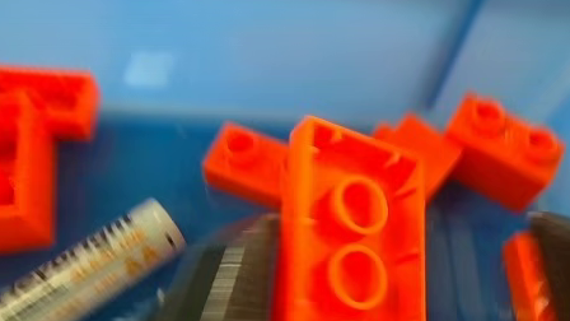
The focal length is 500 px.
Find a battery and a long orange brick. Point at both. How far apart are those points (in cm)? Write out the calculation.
Battery: at (68, 283), depth ≈ 11.5 cm
Long orange brick: at (355, 288), depth ≈ 10.1 cm
Difference in the image plane ≈ 6.5 cm
Depth difference = 11.5 − 10.1 = 1.4 cm
Total distance = √(difference in the image plane² + depth difference²) = √(6.5² + 1.4²) = 6.6 cm
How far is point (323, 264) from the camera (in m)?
0.099
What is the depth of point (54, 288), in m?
0.114
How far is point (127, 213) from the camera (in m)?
0.135
